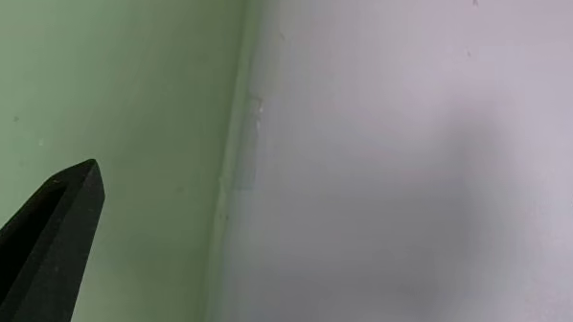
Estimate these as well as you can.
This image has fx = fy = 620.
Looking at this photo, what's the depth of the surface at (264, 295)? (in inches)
About 8 inches.
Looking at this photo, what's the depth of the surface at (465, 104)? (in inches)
About 8 inches.
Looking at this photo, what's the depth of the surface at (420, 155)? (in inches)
About 8 inches.
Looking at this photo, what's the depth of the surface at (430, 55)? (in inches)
About 8 inches.
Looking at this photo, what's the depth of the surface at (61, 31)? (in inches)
About 9 inches.
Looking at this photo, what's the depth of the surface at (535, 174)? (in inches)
About 8 inches.
